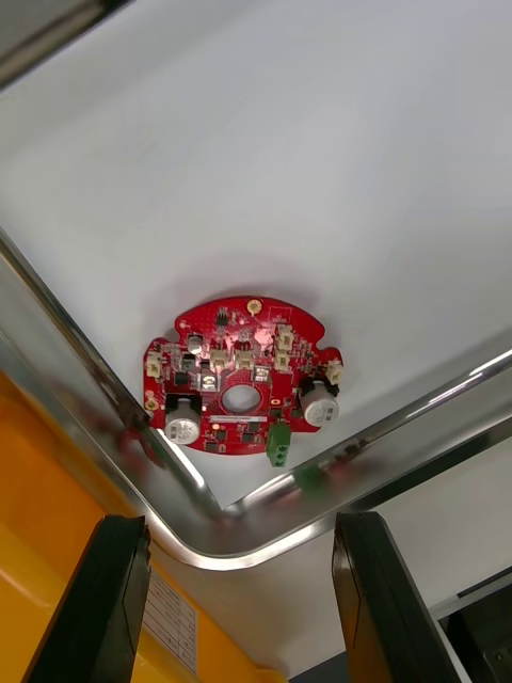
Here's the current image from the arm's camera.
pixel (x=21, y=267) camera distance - 6.8 inches
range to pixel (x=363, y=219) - 7.2 inches
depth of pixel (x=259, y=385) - 7.7 inches
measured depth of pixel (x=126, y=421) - 7.7 inches
